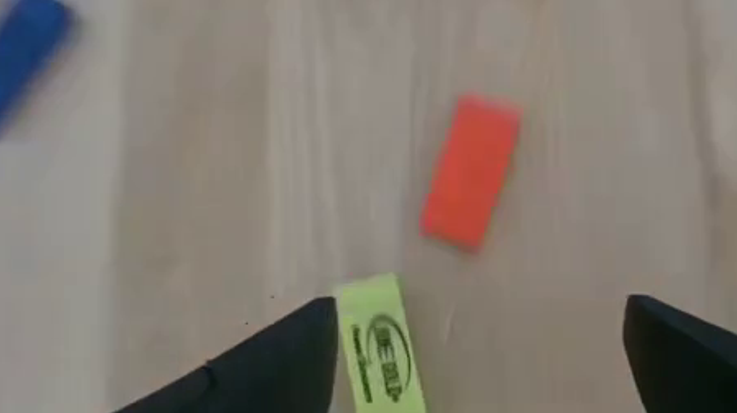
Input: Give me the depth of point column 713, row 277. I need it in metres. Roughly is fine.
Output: I'd estimate 0.15 metres.
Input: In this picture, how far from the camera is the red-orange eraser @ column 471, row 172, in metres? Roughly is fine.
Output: It's roughly 0.16 metres from the lens.
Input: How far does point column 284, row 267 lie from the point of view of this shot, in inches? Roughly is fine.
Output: 7 inches from the camera.
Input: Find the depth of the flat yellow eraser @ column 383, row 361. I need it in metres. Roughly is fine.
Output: About 0.16 metres.
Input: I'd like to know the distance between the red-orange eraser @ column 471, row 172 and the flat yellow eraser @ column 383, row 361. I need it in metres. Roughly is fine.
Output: About 0.06 metres apart.
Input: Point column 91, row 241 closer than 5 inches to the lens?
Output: no
